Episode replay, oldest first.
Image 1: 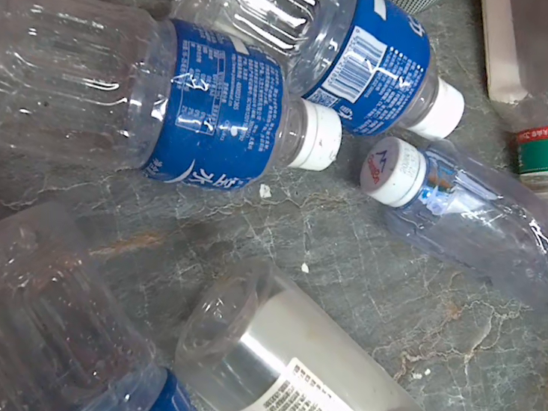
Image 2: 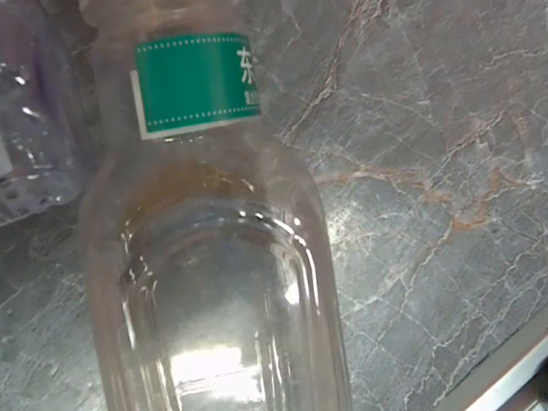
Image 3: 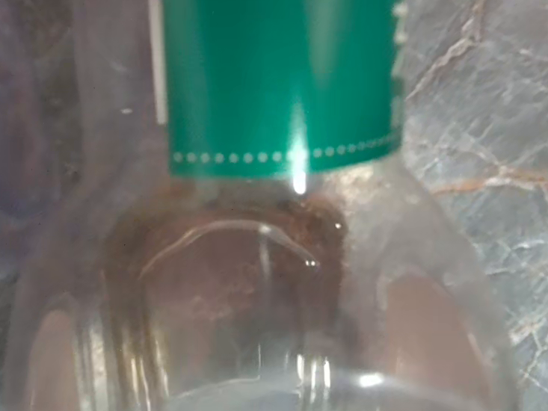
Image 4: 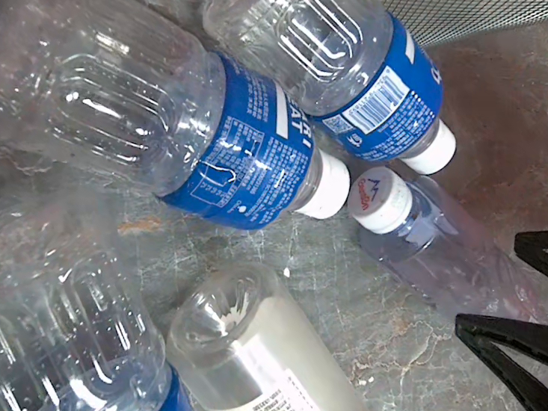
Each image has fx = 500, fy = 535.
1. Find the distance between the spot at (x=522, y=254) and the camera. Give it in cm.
33.7 cm
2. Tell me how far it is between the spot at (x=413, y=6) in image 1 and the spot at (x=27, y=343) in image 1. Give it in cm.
26.4 cm
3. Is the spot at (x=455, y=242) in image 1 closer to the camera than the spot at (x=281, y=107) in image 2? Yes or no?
no
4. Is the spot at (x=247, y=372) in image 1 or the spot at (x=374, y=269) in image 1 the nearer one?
the spot at (x=247, y=372) in image 1
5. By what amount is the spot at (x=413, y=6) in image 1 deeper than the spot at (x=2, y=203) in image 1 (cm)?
9.7 cm
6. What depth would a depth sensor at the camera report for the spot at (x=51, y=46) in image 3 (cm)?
8.4 cm
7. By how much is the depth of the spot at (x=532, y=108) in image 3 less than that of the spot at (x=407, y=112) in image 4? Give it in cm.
14.6 cm
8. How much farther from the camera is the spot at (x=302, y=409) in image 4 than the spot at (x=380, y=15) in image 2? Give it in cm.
4.5 cm
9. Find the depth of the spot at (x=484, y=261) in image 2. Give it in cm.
19.0 cm
